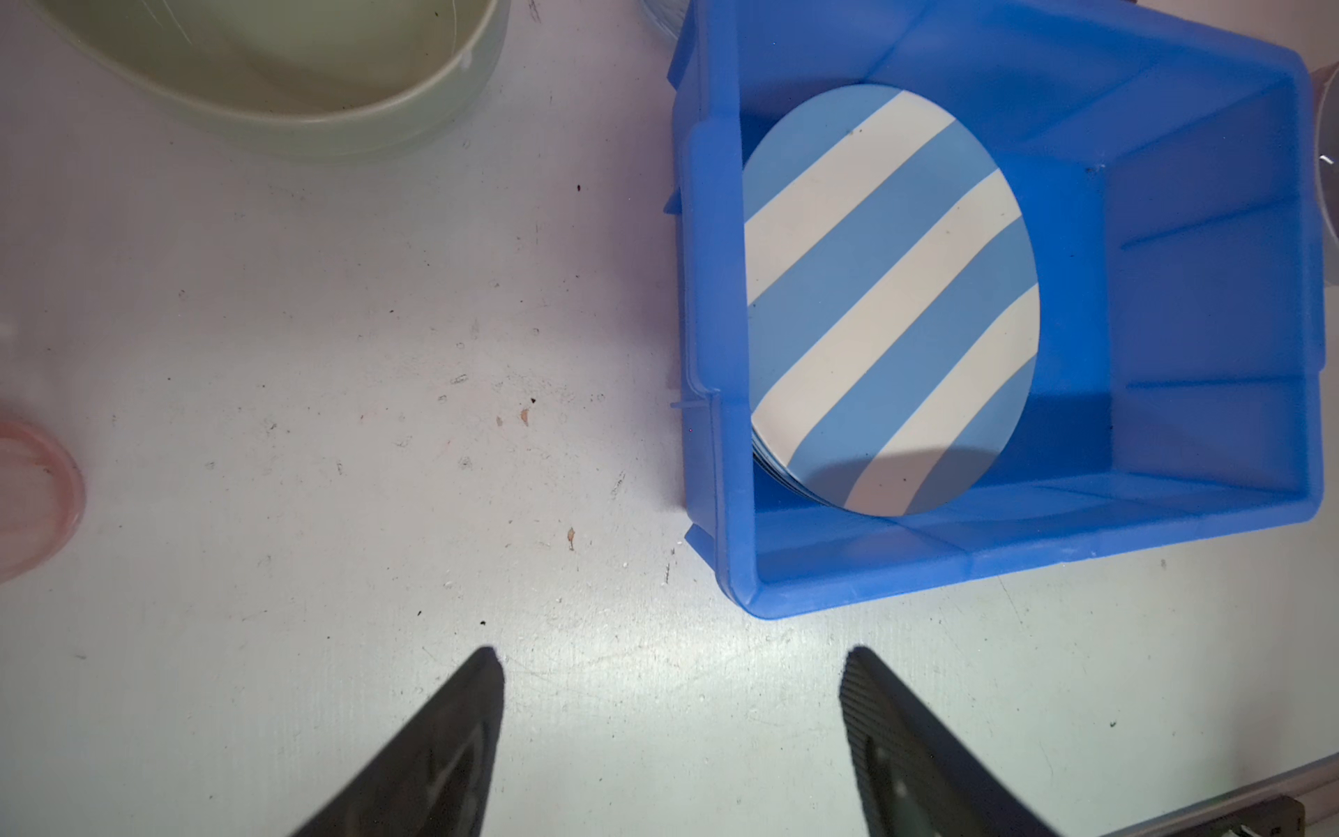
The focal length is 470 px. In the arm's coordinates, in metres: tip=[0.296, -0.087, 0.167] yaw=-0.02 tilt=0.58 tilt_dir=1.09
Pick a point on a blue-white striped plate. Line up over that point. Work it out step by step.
Blue-white striped plate: at (895, 312)
Going straight down, the gripper lands at: (584, 529)
Offset right in the image ≈ 0.154 m
Offset up in the image ≈ 0.106 m
Image right, in the arm's axes = (cos(yaw), sin(yaw)) = (cos(-0.02), sin(-0.02)) = (1.000, -0.020)
Image up, in the arm's axes = (-sin(yaw), cos(yaw)) = (0.020, 1.000)
Move = offset right × image right + offset up × image up = 0.154 × (1.000, -0.020) + 0.106 × (0.020, 1.000) = (0.156, 0.103) m
New position = tip + move = (0.296, -0.087) + (0.156, 0.103) = (0.452, 0.016) m
Length of the move = √(0.156² + 0.103²) = 0.187 m
Lined up before the move (within 0.02 m)? 0.187 ≥ 0.02, so no
